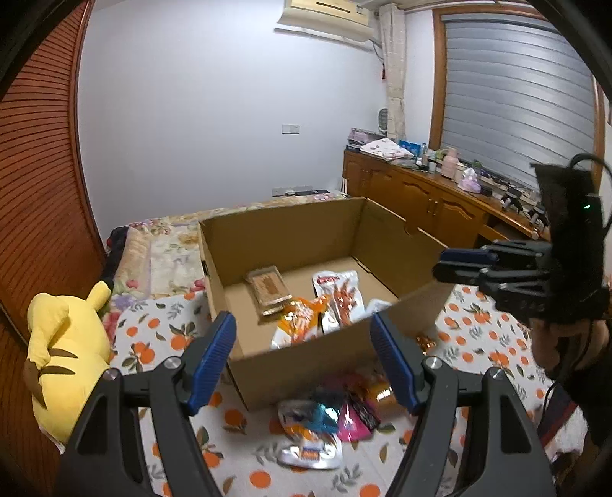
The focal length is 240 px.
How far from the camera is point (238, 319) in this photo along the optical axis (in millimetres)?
325

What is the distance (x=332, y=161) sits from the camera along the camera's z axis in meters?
2.265

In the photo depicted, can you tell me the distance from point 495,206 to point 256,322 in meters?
1.496

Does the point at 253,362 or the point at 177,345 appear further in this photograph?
the point at 177,345

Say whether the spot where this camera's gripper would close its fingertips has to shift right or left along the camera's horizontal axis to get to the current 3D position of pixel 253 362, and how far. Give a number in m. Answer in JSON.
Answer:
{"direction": "left", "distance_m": 0.036}

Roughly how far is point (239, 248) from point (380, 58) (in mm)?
2654

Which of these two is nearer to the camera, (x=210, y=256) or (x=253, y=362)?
(x=253, y=362)

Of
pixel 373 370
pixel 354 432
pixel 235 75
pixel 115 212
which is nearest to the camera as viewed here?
pixel 354 432

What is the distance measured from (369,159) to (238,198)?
1250 mm

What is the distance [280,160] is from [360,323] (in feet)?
6.878

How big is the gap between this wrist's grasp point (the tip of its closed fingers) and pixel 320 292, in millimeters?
239

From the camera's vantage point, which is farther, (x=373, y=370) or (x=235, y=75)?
(x=235, y=75)

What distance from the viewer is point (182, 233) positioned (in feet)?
3.564

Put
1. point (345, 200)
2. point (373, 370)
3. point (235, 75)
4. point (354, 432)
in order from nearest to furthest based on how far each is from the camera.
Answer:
point (354, 432)
point (373, 370)
point (345, 200)
point (235, 75)

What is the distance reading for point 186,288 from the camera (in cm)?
76.5

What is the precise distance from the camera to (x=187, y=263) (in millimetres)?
888

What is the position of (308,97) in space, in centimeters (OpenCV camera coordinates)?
(4.4, -142.0, 180.2)

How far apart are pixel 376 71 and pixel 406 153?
1.088m

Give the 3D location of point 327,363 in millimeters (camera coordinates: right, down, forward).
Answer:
(23, 103, 203)

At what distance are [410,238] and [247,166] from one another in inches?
74.71

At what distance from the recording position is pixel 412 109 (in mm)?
1719

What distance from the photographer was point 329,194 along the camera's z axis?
1.602 meters

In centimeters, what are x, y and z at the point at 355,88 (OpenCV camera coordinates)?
(52.1, -165.8, 189.3)

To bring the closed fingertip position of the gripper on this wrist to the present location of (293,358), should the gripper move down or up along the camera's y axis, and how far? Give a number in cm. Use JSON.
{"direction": "down", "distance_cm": 4.7}

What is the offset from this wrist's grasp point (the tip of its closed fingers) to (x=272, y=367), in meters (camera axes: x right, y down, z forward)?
(-0.024, 0.054, 0.036)

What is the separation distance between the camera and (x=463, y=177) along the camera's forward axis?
124.6cm

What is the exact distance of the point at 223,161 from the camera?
183.6 centimetres
